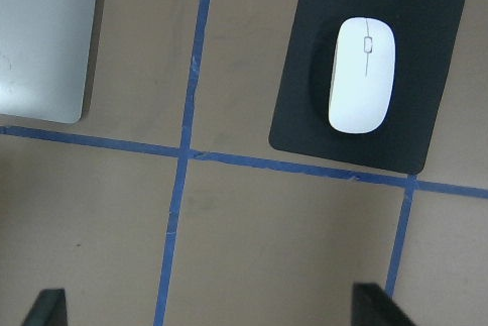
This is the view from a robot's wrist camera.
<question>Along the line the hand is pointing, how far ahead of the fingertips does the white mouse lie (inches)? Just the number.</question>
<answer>11.5</answer>
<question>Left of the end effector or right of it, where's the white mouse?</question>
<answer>right</answer>
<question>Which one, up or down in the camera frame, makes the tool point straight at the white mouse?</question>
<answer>up</answer>
